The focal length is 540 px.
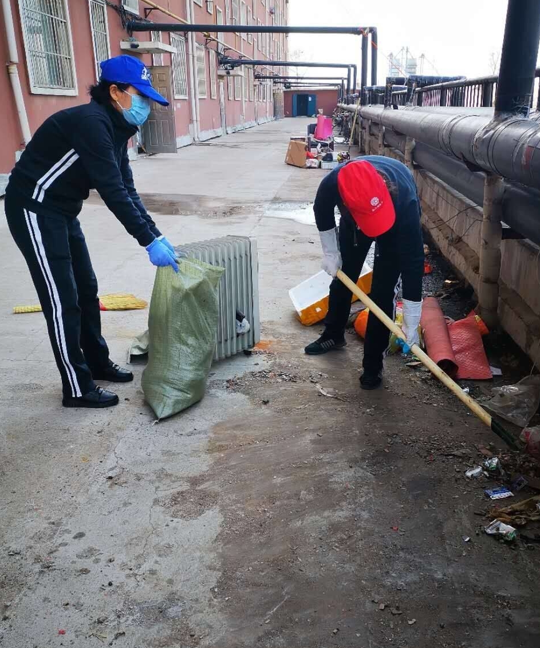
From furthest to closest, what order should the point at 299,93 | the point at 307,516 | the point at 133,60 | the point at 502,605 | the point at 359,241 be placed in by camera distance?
the point at 299,93, the point at 359,241, the point at 133,60, the point at 307,516, the point at 502,605

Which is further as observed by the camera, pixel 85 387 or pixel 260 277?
pixel 260 277

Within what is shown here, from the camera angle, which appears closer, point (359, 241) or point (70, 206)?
point (70, 206)

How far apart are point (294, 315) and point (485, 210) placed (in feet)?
5.34

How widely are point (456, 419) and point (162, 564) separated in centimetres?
176

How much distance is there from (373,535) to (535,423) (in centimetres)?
134

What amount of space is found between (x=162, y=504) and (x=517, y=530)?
143 cm

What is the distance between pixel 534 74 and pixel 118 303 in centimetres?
329

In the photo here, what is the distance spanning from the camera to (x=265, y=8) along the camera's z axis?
129 ft

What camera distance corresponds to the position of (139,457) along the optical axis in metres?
2.56

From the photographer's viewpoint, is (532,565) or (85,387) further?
(85,387)

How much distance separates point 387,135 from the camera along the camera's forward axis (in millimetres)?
10122

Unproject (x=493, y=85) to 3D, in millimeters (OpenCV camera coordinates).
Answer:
(2302, -2453, 5450)

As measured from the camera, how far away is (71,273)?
2.82m

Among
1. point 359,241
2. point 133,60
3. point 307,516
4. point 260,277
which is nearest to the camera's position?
point 307,516

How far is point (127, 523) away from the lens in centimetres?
214

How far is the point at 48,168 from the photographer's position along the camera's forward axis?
8.57ft

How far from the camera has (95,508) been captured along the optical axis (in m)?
2.23

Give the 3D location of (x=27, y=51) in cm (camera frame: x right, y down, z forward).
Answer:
(-411, -463, 913)

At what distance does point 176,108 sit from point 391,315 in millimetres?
16403

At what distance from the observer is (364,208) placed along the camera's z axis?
8.54ft

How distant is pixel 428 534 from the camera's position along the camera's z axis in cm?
211

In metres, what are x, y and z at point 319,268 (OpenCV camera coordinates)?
(0.50, -0.57, 5.44)
